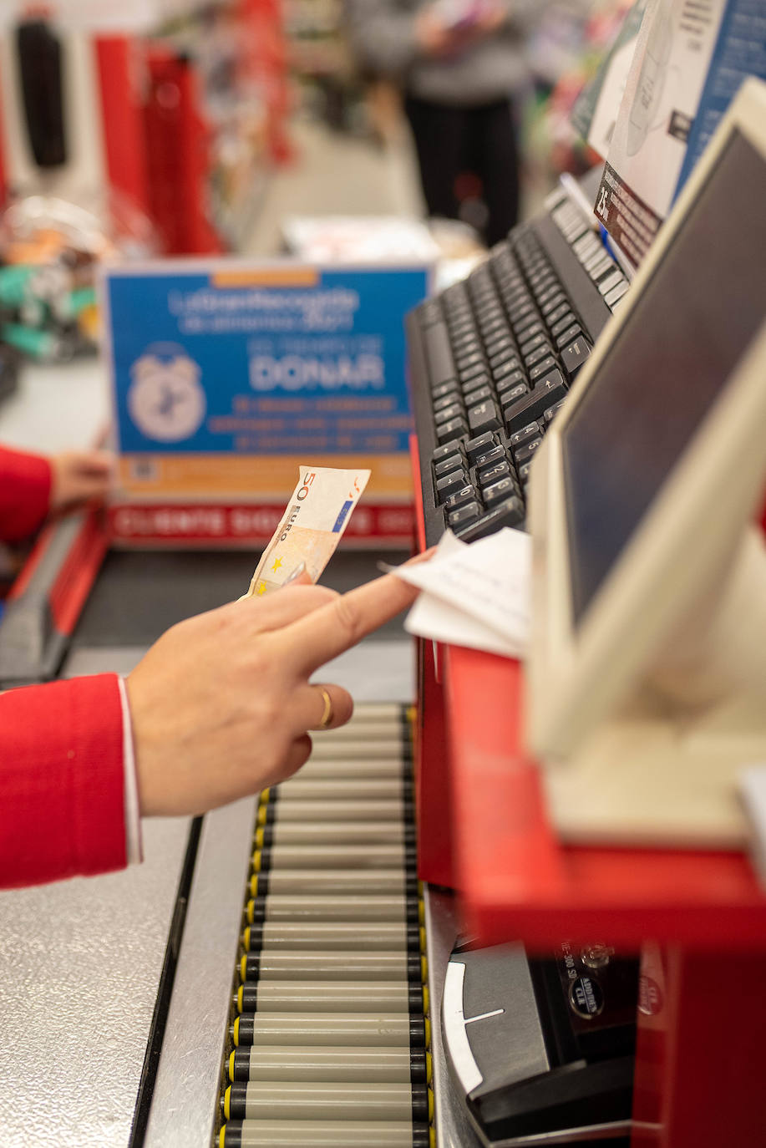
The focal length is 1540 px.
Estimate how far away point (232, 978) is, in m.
1.003
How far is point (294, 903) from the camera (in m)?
1.064
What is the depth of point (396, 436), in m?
1.561
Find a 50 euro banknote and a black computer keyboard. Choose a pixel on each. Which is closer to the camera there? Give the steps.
50 euro banknote: at (309, 525), depth ≈ 91.3 cm
Black computer keyboard: at (504, 368), depth ≈ 104.5 cm
Comparison: 91.3 < 104.5
Closer: 50 euro banknote
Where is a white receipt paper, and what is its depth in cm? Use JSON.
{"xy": [474, 594], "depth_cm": 78.7}
